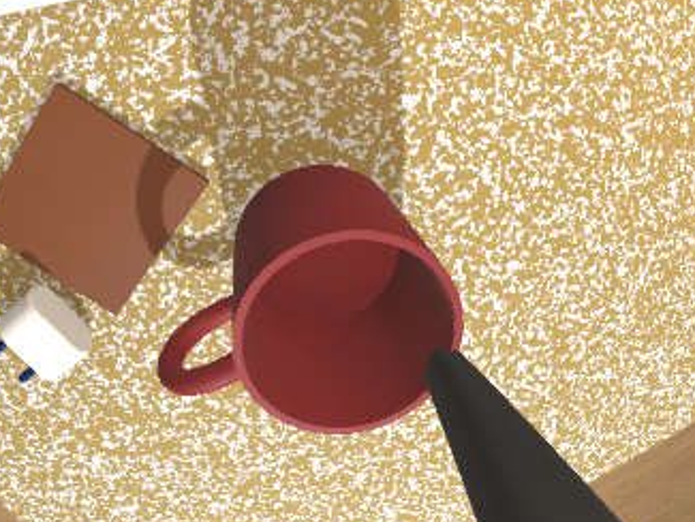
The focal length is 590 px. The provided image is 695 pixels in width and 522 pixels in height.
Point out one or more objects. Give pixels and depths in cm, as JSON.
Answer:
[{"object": "tile", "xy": [90, 200], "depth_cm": 22.5}, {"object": "marker", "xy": [1, 3], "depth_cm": 18.2}, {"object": "plug", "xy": [43, 334], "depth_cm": 22.4}, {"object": "mug", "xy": [326, 306], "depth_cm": 26.3}]

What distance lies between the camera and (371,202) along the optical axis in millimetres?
200

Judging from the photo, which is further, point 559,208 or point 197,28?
point 559,208

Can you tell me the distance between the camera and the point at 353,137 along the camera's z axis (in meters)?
0.24

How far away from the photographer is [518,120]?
9.78 inches

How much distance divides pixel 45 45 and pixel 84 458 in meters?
0.21

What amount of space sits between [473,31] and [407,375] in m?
0.14

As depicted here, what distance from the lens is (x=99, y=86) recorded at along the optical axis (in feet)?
0.70

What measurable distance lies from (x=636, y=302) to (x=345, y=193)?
0.631 feet

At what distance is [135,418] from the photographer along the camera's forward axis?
0.905 feet

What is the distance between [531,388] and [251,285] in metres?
0.20

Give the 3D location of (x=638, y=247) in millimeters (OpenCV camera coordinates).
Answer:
(154, -8, 285)

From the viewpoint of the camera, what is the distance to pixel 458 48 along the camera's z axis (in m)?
0.23

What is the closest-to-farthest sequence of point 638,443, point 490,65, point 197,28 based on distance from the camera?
point 197,28 < point 490,65 < point 638,443

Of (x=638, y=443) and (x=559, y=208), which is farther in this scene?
(x=638, y=443)

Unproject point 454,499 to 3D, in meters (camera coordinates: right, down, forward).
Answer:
(0.069, 0.143, 0.335)

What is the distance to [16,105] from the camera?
208 mm

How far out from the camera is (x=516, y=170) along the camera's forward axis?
0.26 m
